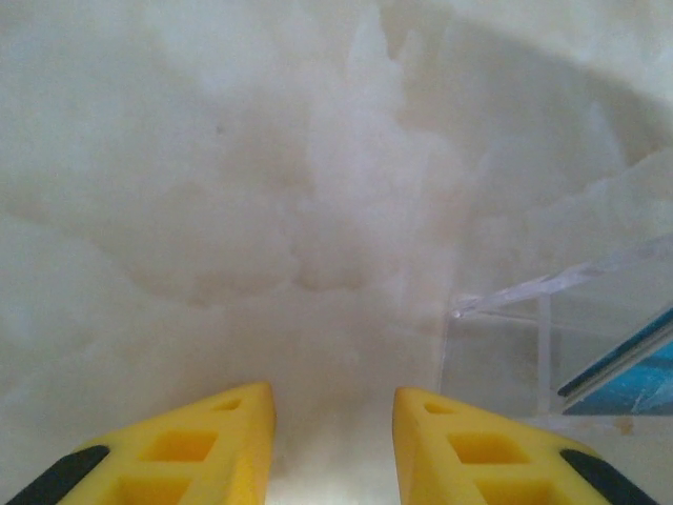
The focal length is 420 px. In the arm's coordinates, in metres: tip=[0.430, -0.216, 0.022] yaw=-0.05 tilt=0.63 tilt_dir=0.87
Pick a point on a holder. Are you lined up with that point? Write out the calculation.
Holder: pixel (546, 316)
Spot straight below the gripper: (323, 400)
Offset right in the picture ≈ 0.071 m
Offset up in the picture ≈ 0.018 m
Picture right, in the arm's axes = (cos(yaw), sin(yaw)) = (cos(-0.05), sin(-0.05)) = (0.999, -0.050)
Picture up, in the arm's axes = (-sin(yaw), cos(yaw)) = (0.050, 0.999)
Move = offset right * picture right + offset up * picture up = 0.071 * (0.999, -0.050) + 0.018 * (0.050, 0.999) = (0.072, 0.014) m
Goal = tip + move = (0.430, -0.216) + (0.072, 0.014) = (0.502, -0.202) m
Distance to move = sqrt(0.072^2 + 0.014^2) = 0.073 m
Lined up (within 0.02 m)? 0.073 >= 0.02, so no
